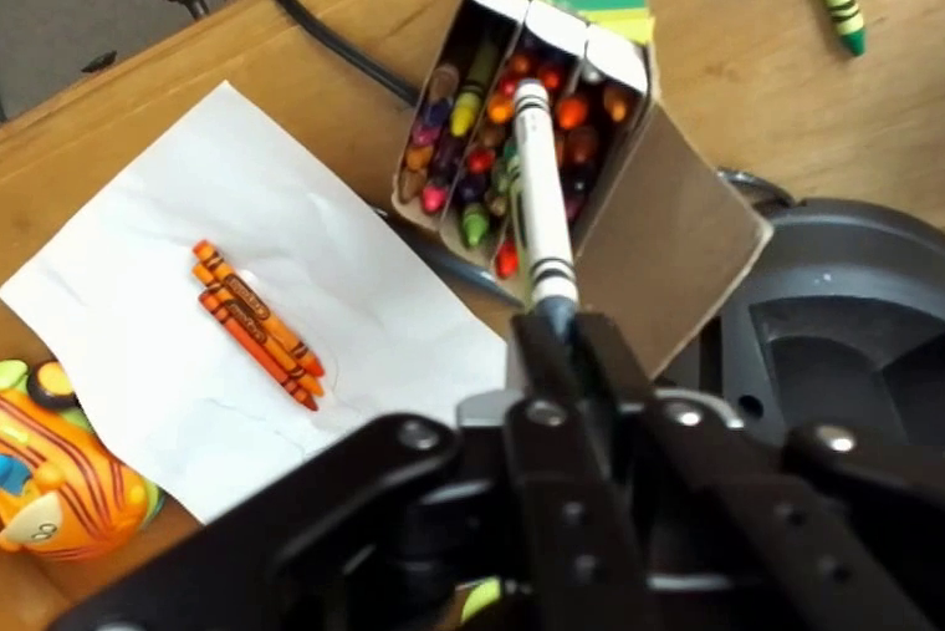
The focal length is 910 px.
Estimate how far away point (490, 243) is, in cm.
28.5
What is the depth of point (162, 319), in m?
0.46
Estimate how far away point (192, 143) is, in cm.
38.5
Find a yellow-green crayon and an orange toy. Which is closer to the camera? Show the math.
Yellow-green crayon: pixel (470, 97), depth ≈ 27.8 cm
Orange toy: pixel (72, 502), depth ≈ 47.1 cm
Comparison: 27.8 < 47.1
Closer to the camera: yellow-green crayon
